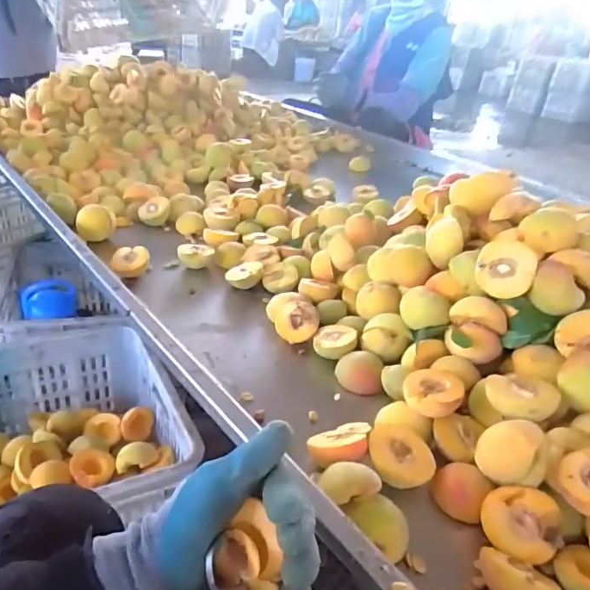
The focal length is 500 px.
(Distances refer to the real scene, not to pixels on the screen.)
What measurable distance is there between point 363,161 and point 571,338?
100.0cm

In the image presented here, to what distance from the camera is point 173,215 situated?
3.155 feet

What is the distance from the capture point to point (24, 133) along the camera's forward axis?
1243 millimetres

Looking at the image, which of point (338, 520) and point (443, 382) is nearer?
point (338, 520)

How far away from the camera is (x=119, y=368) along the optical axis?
89.0 cm

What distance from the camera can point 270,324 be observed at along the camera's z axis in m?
0.683

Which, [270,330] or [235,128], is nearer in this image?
[270,330]

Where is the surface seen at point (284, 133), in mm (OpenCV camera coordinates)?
(-35, -479, 1514)

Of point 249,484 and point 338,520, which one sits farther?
point 338,520

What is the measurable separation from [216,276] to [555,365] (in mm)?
491

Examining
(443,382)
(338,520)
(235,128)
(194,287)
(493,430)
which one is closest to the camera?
(338,520)

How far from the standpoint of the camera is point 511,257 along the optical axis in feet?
1.787

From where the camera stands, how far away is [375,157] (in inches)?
62.02

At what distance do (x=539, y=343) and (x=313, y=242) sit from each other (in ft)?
1.341

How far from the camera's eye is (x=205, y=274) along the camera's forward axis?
0.804 metres

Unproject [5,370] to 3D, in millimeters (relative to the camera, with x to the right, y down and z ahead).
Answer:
(-480, 126, 786)

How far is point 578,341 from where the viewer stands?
1.725ft

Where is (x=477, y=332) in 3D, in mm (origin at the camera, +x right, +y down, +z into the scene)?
(203, 43, 576)

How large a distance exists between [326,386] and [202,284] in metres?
0.282

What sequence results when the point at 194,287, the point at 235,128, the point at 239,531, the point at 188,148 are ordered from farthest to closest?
1. the point at 235,128
2. the point at 188,148
3. the point at 194,287
4. the point at 239,531

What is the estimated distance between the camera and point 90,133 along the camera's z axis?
4.000ft

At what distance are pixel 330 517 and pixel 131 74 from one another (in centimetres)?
130.8

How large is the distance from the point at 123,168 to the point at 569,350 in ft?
3.333
